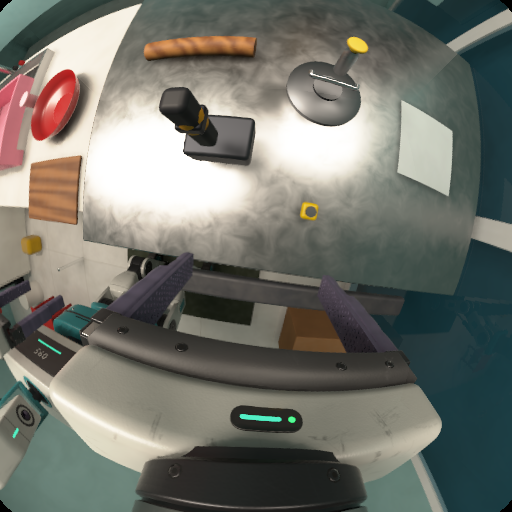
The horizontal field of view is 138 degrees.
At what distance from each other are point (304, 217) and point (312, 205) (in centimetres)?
3.1

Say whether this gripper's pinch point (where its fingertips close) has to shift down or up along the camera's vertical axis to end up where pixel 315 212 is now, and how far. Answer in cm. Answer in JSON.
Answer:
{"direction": "up", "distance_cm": 11.1}

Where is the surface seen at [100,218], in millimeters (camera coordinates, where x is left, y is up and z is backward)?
(430, 104, -475)

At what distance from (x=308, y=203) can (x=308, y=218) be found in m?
0.03

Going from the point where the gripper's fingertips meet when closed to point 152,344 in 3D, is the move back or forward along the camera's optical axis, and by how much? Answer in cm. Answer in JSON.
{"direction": "back", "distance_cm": 14.4}

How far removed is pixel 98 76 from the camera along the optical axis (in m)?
0.37

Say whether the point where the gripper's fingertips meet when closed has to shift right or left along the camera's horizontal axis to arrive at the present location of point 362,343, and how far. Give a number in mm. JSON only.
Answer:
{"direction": "right", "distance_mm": 63}

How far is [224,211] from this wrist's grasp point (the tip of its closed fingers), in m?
0.30

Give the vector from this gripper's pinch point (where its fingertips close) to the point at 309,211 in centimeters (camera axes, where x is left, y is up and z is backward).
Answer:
(-11.0, 11.2, -22.2)

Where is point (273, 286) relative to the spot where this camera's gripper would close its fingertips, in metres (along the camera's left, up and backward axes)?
(-0.040, -0.053, -0.292)

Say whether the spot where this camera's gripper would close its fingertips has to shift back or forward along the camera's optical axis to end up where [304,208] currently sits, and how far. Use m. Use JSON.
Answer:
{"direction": "forward", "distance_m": 0.229}

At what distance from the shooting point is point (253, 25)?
32.6 centimetres

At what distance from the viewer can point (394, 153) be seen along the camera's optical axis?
0.42 meters

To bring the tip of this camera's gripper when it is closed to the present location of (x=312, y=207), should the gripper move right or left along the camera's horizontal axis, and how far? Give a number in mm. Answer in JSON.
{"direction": "right", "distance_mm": 117}

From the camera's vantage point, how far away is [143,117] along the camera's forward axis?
15.91 inches

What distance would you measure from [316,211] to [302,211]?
30mm

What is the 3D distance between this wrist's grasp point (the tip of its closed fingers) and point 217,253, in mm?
307

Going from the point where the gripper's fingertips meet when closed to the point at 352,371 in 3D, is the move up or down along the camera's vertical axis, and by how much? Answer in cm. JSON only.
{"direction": "down", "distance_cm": 2.3}

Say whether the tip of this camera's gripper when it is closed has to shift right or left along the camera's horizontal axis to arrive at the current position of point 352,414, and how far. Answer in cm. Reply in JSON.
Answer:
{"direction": "right", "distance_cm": 2.7}

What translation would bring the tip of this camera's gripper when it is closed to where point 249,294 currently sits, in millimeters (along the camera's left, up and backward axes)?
(17, -73, -298)
